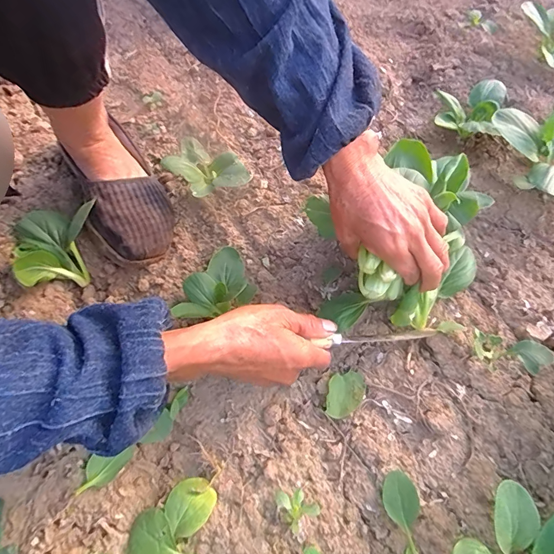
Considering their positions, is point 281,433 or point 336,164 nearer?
point 336,164

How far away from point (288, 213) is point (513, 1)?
64.8cm

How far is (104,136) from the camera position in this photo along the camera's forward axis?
1.493 feet

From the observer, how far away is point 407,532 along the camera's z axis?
336 millimetres

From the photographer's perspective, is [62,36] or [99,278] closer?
[62,36]

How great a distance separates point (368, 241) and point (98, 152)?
33.1cm

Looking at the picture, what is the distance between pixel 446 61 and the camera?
0.596 m

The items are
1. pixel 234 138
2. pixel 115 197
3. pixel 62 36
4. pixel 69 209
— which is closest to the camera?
pixel 62 36

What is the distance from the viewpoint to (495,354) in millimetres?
404

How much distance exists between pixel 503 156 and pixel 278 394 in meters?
0.453

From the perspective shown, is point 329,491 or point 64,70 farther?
point 329,491

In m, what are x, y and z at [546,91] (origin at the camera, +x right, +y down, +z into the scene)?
(0.421, -0.289, 0.553)

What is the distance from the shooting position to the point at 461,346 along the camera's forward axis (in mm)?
403

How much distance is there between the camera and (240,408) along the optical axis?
1.287 ft

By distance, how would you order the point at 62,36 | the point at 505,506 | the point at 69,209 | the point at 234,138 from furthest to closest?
the point at 234,138 → the point at 69,209 → the point at 505,506 → the point at 62,36

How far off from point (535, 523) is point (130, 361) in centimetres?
31.8

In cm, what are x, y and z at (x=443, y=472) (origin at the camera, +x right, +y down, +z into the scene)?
(15.3, 17.8, 35.9)

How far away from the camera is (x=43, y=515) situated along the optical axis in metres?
0.350

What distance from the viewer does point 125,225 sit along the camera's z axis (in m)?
0.454

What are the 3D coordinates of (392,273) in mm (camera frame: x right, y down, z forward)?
(107, -4, 348)

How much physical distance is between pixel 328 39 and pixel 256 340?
238 mm

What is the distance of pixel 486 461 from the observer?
36.0 cm

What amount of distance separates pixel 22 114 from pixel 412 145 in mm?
587
